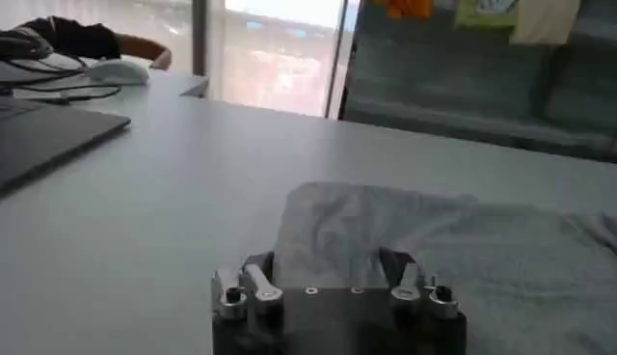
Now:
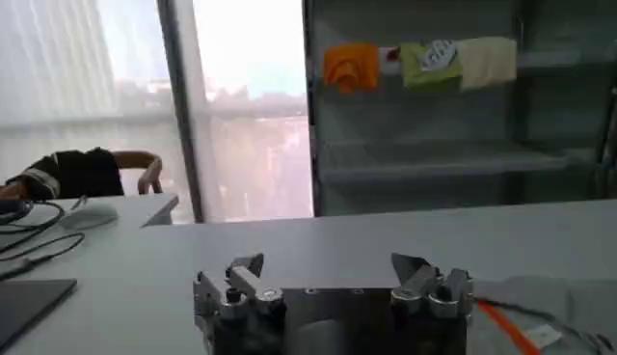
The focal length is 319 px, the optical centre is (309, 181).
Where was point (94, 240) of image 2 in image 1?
[128, 96]
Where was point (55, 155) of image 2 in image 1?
[52, 20]
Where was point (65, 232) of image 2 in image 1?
[93, 82]
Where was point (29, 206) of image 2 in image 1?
[50, 50]
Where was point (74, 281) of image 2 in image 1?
[128, 119]
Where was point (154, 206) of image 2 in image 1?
[189, 83]
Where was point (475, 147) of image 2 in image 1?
[495, 110]
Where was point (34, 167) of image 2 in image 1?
[26, 26]
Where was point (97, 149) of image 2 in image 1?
[98, 25]
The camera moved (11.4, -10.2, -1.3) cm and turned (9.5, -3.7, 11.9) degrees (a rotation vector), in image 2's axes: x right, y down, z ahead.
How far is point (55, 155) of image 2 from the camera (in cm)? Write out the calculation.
In image 1: (52, 20)
Lens distortion: small
With the camera's turn undone = (52, 20) rotated by (-9.5, 3.7, -11.9) degrees = (77, 135)
Shift in x = 77 - 55 = 22 px
Pixels from centre = 77 - 309 = -232 px
Depth = (focal length × move right - pixels from centre × move ahead) / shift = (319 × 11.4 - (-232) × (-1.3)) / 22 = (3636.6 - 301.6) / 22 = 3335 / 22 = 151.6 cm
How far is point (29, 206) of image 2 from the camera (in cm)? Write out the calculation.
In image 1: (50, 50)
Lens distortion: small
With the camera's turn undone = (50, 50) rotated by (-9.5, 3.7, -11.9) degrees = (77, 161)
Shift in x = 77 - 29 = 48 px
Pixels from centre = 77 - 309 = -232 px
Depth = (focal length × move right - pixels from centre × move ahead) / shift = (319 × 11.4 - (-232) × (-1.3)) / 48 = (3636.6 - 301.6) / 48 = 3335 / 48 = 69.5 cm
